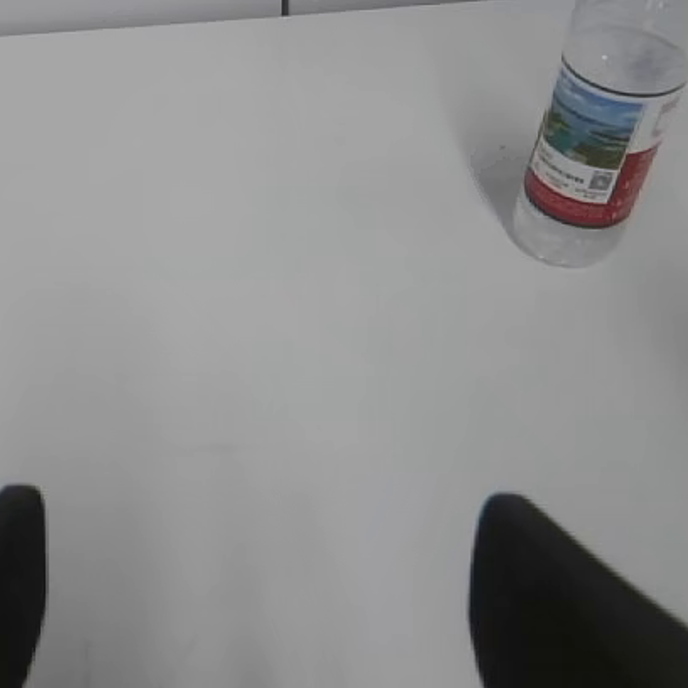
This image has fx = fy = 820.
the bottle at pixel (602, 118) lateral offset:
right by 0.17 m
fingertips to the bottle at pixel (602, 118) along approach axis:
0.33 m
